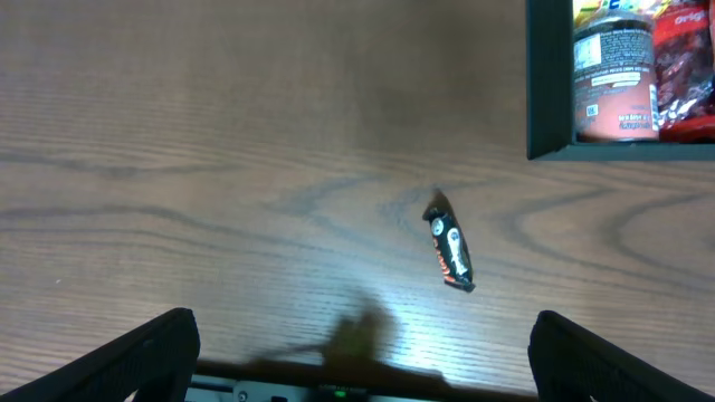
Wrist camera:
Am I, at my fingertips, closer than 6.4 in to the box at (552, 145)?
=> no
